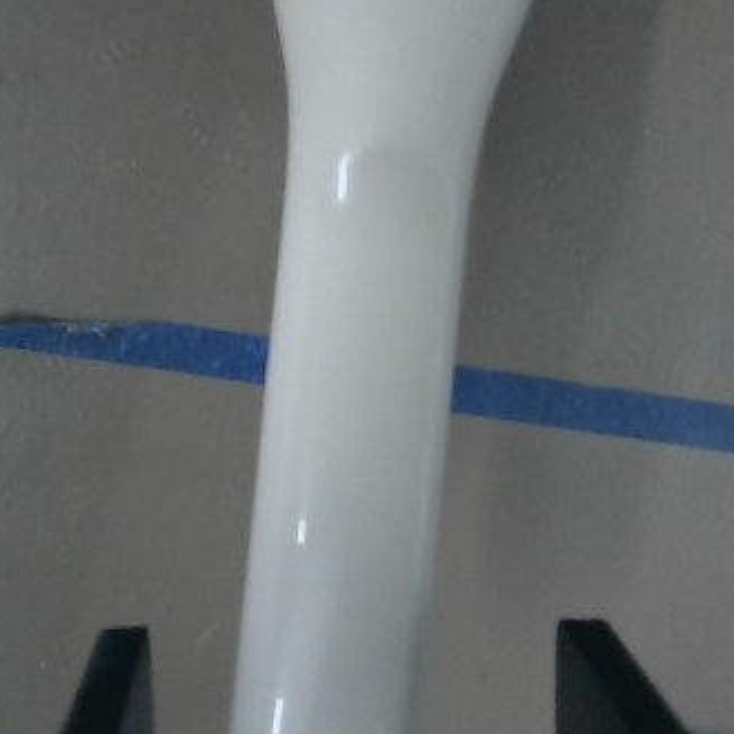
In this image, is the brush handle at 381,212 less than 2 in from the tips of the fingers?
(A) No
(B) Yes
A
